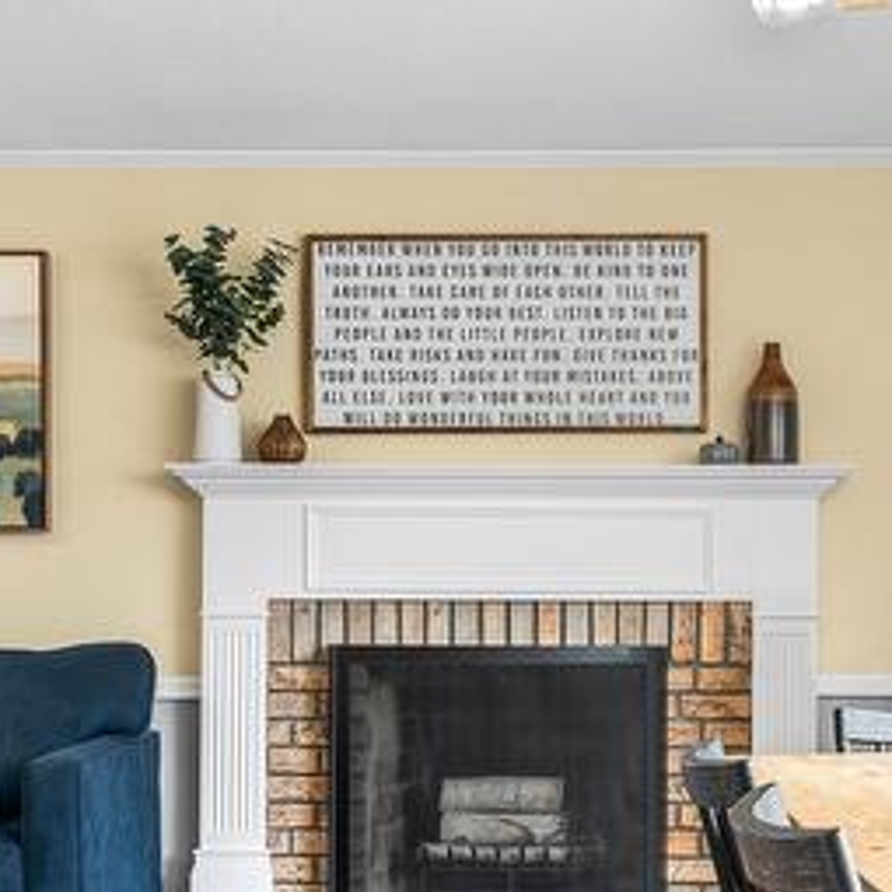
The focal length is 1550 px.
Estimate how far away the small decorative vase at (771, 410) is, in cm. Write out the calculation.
Endpoints: (771, 341), (771, 465)
Real size ~ 35.5 cm
Size in pixels = 465 - 341 = 124 px
Depth = focal length * real size / size in pixels = 1550 * 35.5 / 124 = 443.8 cm
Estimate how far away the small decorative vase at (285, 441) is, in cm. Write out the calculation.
Endpoints: (256, 442), (307, 442)
Real size ~ 14.9 cm
Size in pixels = 307 - 256 = 51 px
Depth = focal length * real size / size in pixels = 1550 * 14.9 / 51 = 452.8 cm
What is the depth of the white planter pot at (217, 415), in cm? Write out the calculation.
Endpoints: (217, 368), (217, 462)
Real size ~ 26.9 cm
Size in pixels = 462 - 368 = 94 px
Depth = focal length * real size / size in pixels = 1550 * 26.9 / 94 = 443.6 cm
